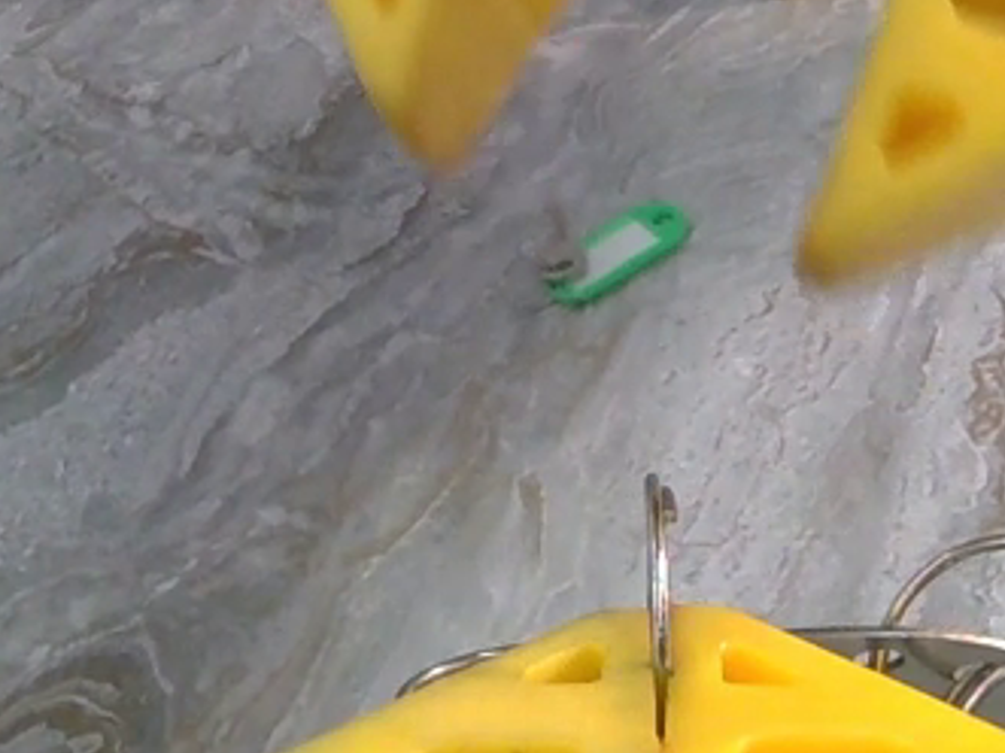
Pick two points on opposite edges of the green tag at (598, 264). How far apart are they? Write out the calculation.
Actual span ≈ 4.9 cm
Edge pixels: (548, 296), (682, 212)
Span in pixels = sqrt((682 - 548)^2 + (296 - 212)^2) = 158 px
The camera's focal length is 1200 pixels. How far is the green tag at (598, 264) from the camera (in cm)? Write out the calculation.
Depth = focal length * actual span / span in pixels = 1200 * 4.9 / 158 = 37.2 cm
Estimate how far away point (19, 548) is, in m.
0.323
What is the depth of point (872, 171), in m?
0.091
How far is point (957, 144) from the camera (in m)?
0.089
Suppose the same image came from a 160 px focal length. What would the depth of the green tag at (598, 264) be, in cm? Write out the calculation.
Depth = focal length * actual span / span in pixels = 160 * 4.9 / 158 = 5.0 cm
